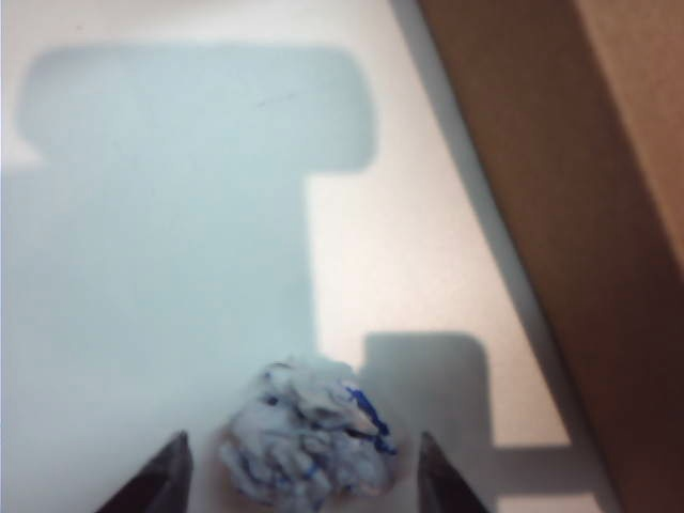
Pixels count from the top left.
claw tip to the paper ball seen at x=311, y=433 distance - 0.021 m
